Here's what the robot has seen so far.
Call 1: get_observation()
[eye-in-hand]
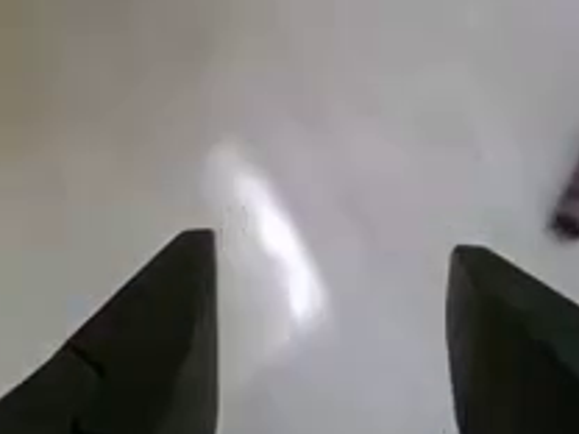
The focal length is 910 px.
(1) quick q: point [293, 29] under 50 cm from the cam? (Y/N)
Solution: Y
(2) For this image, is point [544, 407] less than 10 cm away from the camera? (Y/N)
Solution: Y
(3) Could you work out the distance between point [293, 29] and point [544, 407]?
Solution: 15.8 cm
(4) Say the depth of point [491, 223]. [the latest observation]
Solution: 22.0 cm
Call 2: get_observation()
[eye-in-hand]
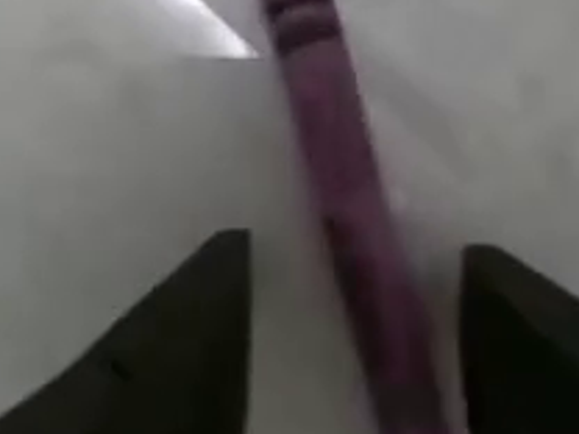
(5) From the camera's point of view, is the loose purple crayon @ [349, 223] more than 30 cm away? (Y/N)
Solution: N
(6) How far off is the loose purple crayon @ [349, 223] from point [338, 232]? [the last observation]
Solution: 0.2 cm
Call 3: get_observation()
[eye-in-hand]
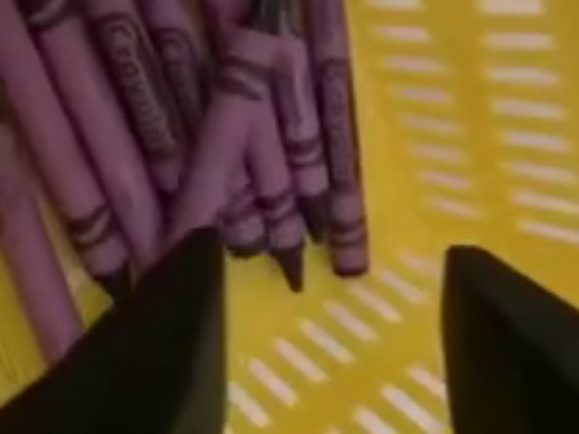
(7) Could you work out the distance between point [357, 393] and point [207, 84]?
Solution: 6.6 cm
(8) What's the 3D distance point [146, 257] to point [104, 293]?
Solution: 1.2 cm
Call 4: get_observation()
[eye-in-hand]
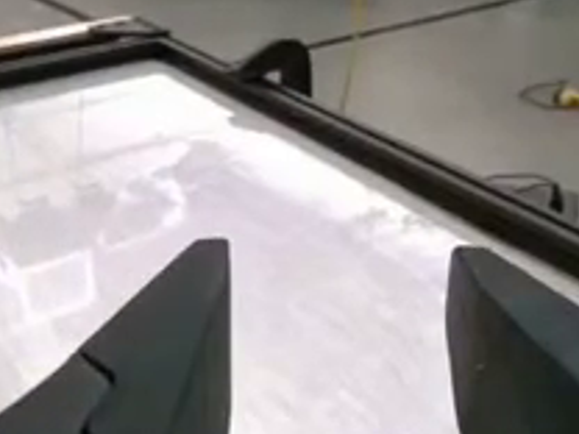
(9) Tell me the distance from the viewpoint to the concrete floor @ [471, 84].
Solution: 263.4 cm
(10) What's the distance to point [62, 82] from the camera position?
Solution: 76.7 cm
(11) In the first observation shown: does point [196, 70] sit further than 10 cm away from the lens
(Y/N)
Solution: Y
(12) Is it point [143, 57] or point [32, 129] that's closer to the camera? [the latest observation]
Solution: Point [32, 129]
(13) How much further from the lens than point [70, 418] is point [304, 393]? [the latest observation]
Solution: 30.0 cm
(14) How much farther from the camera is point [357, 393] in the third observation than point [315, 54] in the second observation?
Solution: 6.7 cm
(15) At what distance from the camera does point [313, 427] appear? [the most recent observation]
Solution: 34.3 cm
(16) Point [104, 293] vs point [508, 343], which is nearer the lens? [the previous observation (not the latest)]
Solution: Point [508, 343]
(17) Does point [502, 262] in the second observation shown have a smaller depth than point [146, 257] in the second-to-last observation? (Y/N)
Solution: Y
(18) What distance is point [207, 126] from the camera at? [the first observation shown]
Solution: 21.5 cm
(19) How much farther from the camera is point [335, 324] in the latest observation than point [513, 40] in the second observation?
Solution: 30.1 cm
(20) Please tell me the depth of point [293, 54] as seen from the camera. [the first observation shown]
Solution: 22.4 cm
